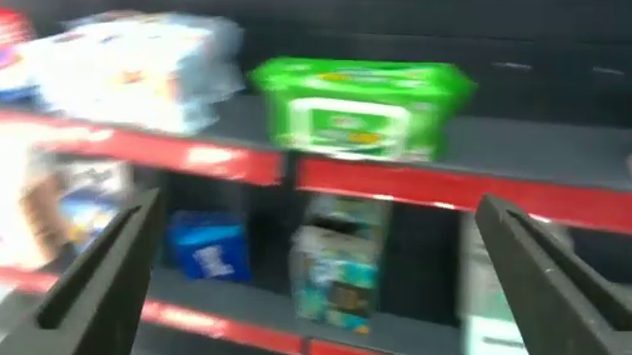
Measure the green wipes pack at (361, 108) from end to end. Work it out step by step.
Physical span ≈ 19.5 cm
Endpoints: (269, 105), (452, 112)
Span in the image = √((452 - 269)² + (112 - 105)²) = 183 px
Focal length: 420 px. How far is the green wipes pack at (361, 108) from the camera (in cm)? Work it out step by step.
Depth = focal length × physical span / span in the image = 420 × 19.5 / 183 = 44.8 cm
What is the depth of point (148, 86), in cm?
50.3
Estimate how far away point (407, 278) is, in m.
0.860
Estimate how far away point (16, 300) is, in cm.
158.7
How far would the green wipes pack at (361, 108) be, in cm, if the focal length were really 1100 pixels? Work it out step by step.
Depth = focal length × physical span / span in the image = 1100 × 19.5 / 183 = 117.2 cm
